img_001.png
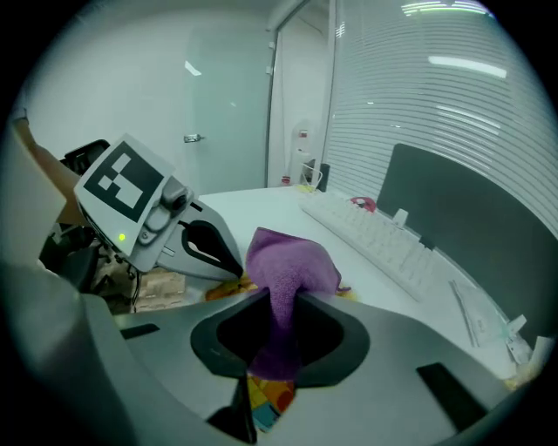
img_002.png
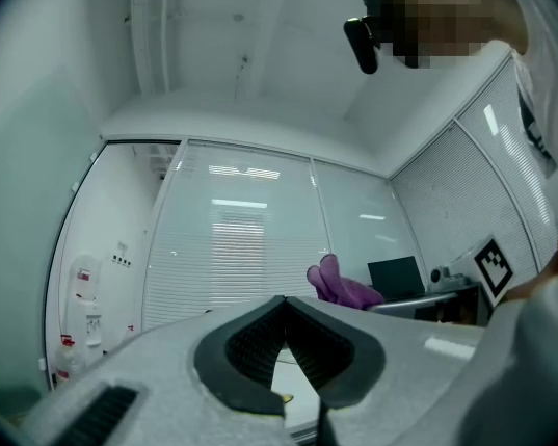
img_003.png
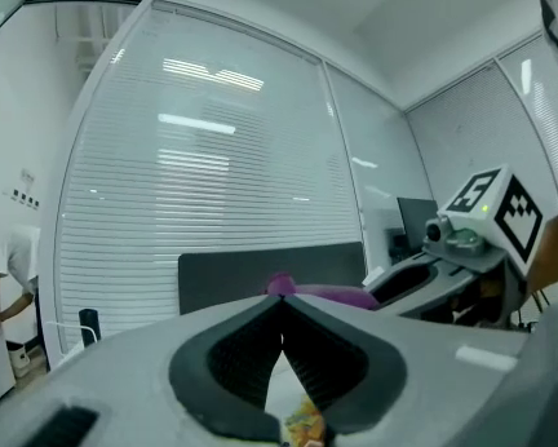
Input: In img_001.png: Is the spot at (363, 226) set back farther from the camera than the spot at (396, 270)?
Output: yep
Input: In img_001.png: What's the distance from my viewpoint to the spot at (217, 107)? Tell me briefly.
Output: Roughly 987 mm from the viewpoint.
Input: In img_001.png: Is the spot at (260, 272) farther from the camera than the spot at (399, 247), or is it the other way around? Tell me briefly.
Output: the spot at (399, 247)
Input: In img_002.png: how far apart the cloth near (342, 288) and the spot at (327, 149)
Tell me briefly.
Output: approx 1975 mm
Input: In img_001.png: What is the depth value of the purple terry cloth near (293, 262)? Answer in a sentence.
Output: The purple terry cloth near (293, 262) sits about 113 mm away.
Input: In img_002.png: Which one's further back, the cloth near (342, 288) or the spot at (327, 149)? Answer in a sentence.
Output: The more distant is the spot at (327, 149).
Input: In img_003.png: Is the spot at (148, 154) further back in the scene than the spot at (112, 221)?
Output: yep
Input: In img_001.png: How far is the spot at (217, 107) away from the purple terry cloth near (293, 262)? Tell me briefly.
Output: Approximately 1608 mm.
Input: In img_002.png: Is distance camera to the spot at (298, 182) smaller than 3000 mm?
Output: yep
